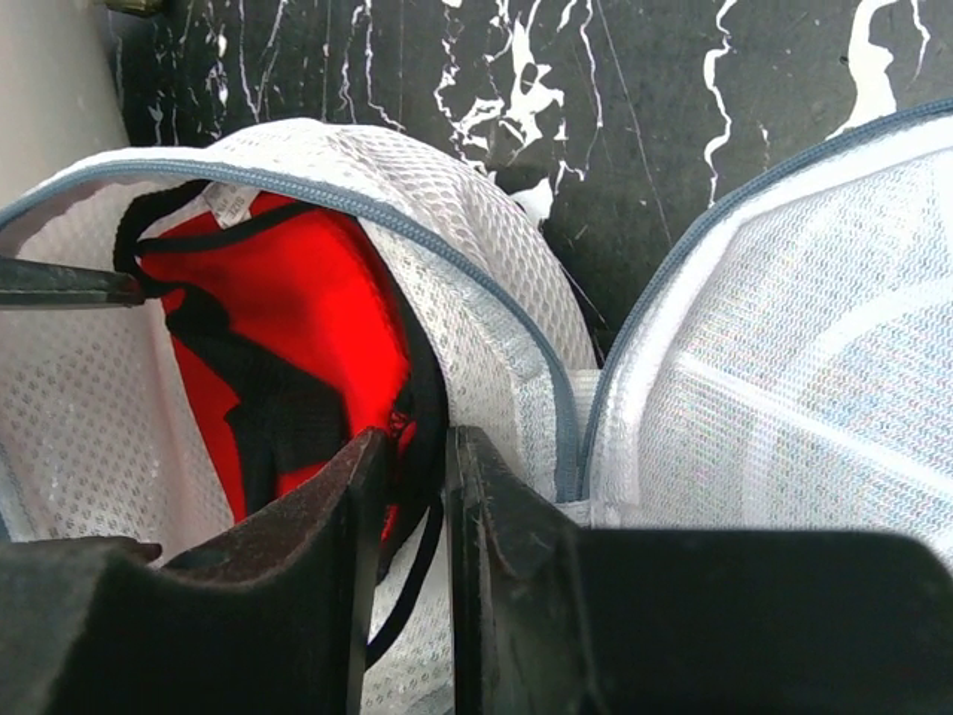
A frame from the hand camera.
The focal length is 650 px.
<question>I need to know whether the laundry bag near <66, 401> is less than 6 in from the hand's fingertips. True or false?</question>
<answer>True.</answer>
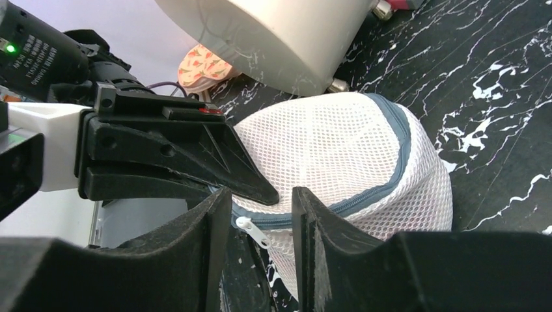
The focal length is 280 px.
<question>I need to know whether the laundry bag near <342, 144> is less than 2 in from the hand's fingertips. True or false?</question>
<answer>False.</answer>
